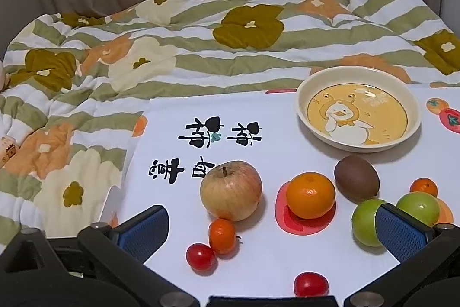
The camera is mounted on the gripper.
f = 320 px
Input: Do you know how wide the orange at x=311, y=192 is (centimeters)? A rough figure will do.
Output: Probably around 6 centimeters.
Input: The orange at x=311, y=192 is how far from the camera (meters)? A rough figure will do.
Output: It's roughly 0.36 meters from the lens.
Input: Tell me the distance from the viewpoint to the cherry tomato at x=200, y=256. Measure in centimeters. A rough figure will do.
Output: The camera is 33 centimeters from the cherry tomato at x=200, y=256.
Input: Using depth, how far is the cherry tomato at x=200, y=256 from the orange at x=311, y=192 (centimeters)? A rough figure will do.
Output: Just about 14 centimeters.
